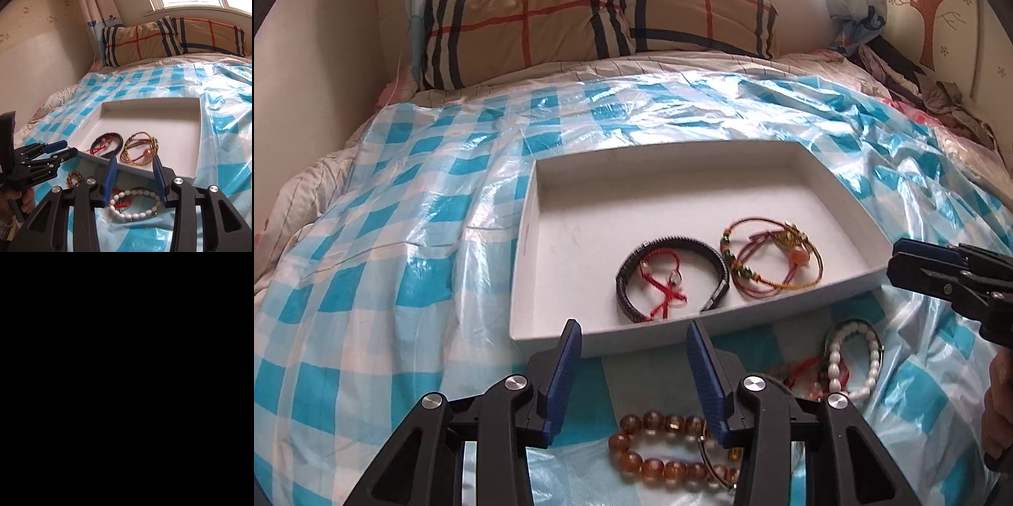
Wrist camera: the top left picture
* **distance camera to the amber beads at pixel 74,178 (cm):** 22.8
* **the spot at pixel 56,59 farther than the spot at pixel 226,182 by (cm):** 69.4
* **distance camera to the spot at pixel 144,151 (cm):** 20.5
